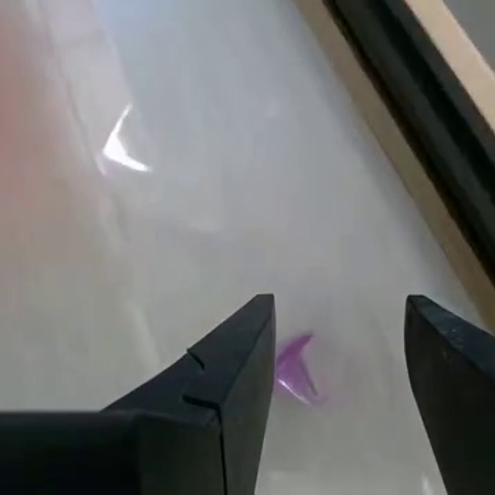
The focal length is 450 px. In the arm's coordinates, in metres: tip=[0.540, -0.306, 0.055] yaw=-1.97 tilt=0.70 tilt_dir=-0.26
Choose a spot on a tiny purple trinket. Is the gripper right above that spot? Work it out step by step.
Tiny purple trinket: at (294, 365)
Where the gripper would land: (353, 341)
Offset right in the image ≈ -0.019 m
Offset up in the image ≈ -0.007 m
Image right, in the arm's axes = (cos(yaw), sin(yaw)) = (cos(-1.97), sin(-1.97)) = (-0.389, -0.921)
Image up, in the arm's axes = (-sin(yaw), cos(yaw)) = (0.921, -0.389)
Move = offset right · image right + offset up · image up = -0.019 · (-0.389, -0.921) + (-0.007) · (0.921, -0.389) = (0.001, 0.020) m
Target = tip + move = (0.540, -0.306) + (0.001, 0.020) = (0.541, -0.286) m
Length of the move = √(0.001² + 0.020²) = 0.02002 m
Lined up (within 0.02 m)? 0.02002 ≥ 0.02, so no
